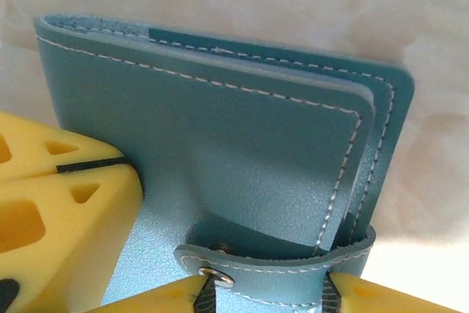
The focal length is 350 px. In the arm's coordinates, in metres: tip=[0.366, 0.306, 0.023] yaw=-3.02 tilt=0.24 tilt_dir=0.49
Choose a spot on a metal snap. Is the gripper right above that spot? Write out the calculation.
Metal snap: pixel (224, 281)
Going straight down, the gripper lands at: (269, 290)
Gap right in the picture ≈ -0.012 m
Gap up in the picture ≈ 0.004 m
Picture right, in the arm's axes = (cos(yaw), sin(yaw)) = (cos(-3.02), sin(-3.02)) = (-0.993, -0.121)
Picture up, in the arm's axes = (-sin(yaw), cos(yaw)) = (0.121, -0.993)
Move = gap right · picture right + gap up · picture up = -0.012 · (-0.993, -0.121) + 0.004 · (0.121, -0.993) = (0.012, -0.003) m
New position = tip + move = (0.366, 0.306) + (0.012, -0.003) = (0.378, 0.303) m
Length of the move = √(0.012² + (-0.003)²) = 0.012 m
Lined up (within 0.02 m)? 0.012 < 0.02, so yes
